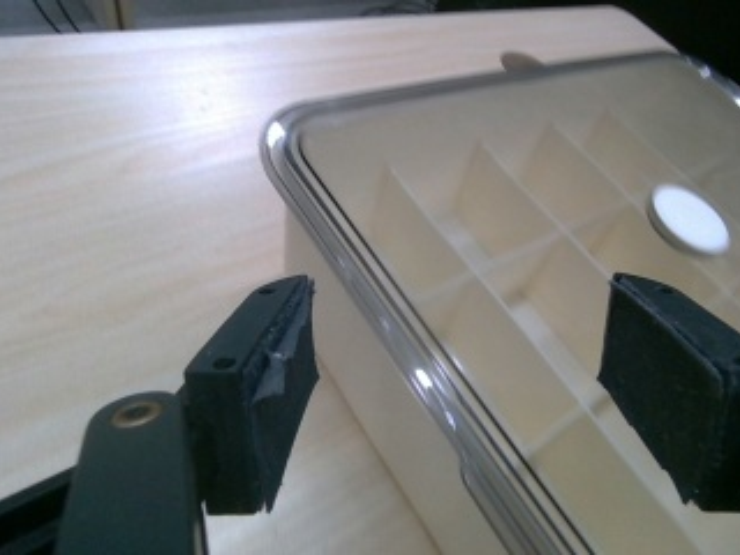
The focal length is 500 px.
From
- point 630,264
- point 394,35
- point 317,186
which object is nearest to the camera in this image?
point 317,186

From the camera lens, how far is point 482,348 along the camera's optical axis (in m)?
0.206

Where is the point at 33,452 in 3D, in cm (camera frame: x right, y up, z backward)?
(-11.1, -5.8, -17.5)

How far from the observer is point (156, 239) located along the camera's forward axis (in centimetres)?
23.4

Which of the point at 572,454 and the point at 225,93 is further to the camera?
the point at 225,93

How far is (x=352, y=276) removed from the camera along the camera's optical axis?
0.487ft

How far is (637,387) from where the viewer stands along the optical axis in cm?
8.5

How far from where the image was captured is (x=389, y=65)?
0.363 m

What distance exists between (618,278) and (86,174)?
24.3 centimetres

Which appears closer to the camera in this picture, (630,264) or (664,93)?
(630,264)

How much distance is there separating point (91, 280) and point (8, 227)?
1.71 inches

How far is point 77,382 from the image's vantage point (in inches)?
7.51

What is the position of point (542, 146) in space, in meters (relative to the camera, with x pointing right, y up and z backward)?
(0.099, 0.075, -0.281)

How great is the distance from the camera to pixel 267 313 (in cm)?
8.6

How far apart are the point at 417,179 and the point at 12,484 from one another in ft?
0.626

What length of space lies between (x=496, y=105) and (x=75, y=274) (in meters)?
0.199

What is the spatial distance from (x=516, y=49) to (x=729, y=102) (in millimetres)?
192

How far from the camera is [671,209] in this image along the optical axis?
0.641 ft

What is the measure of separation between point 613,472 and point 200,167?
23.3cm

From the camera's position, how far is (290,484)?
184 millimetres

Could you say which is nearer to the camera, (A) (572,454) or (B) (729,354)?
(B) (729,354)

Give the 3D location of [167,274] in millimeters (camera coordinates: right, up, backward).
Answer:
(-87, 2, -225)

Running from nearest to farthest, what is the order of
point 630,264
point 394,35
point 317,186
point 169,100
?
point 317,186, point 630,264, point 169,100, point 394,35
